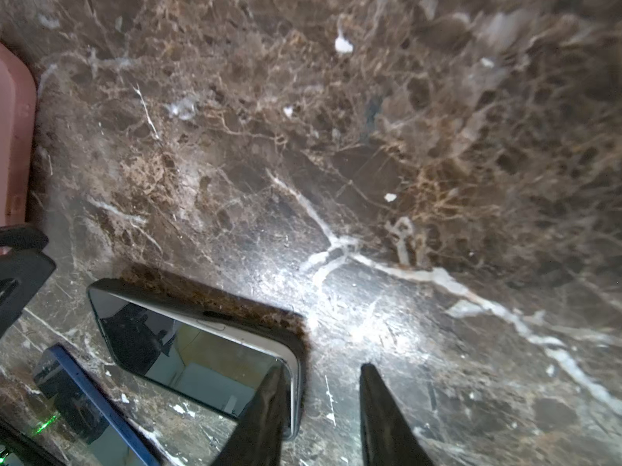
Comparing how far the surface at <70, 141> and the surface at <547, 180> are from the camera, the nearer is the surface at <547, 180>.
The surface at <547, 180> and the surface at <268, 291> are 12.8 cm apart.
The nearer to the camera, of the surface at <123, 240> and the surface at <566, 90>, is the surface at <566, 90>.
